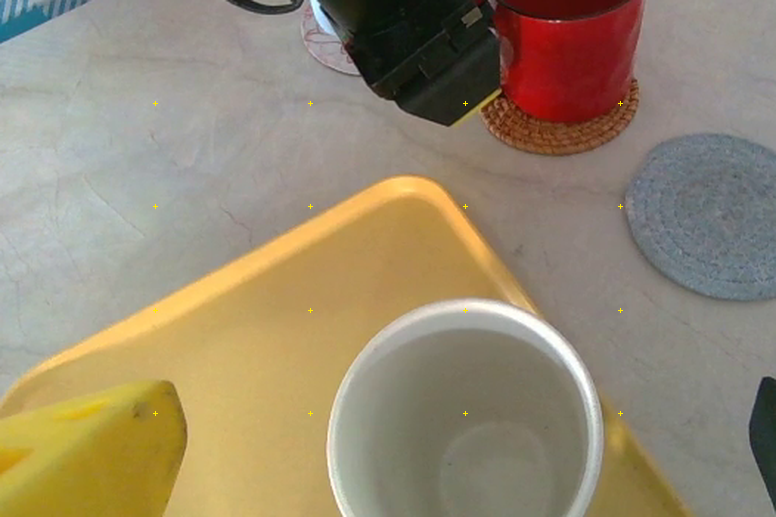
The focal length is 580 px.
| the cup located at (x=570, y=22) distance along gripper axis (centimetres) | 23.7 |
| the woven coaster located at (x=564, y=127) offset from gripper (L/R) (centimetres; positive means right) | 6.4 |
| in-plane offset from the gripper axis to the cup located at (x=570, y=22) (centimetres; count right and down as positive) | (5.4, -1.9) |
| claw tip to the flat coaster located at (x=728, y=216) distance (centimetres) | 26.6 |
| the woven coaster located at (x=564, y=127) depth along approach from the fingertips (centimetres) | 28.1 |
